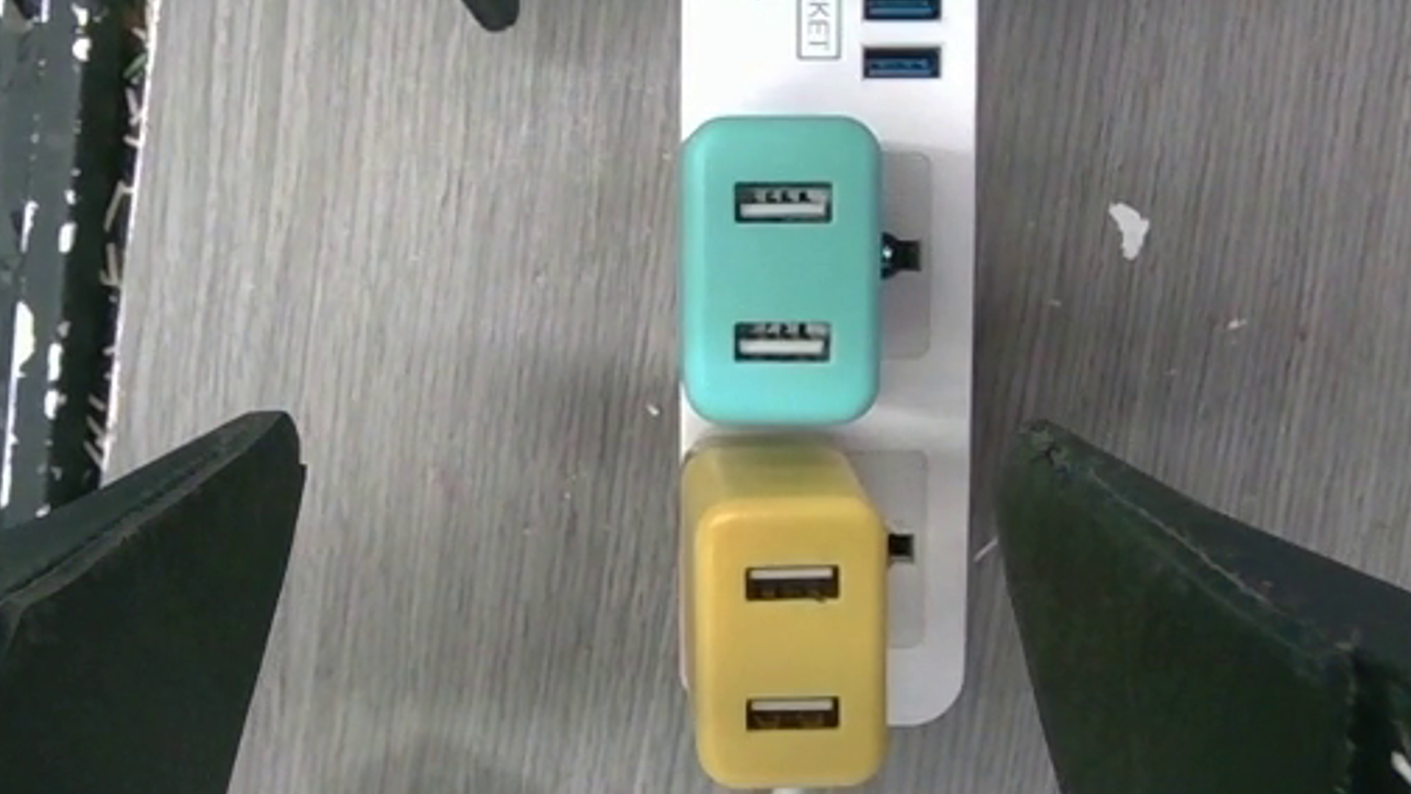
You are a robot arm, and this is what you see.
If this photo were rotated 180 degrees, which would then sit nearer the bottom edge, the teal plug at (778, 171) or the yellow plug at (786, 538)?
The teal plug
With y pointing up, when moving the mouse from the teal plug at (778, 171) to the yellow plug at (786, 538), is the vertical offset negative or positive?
Negative
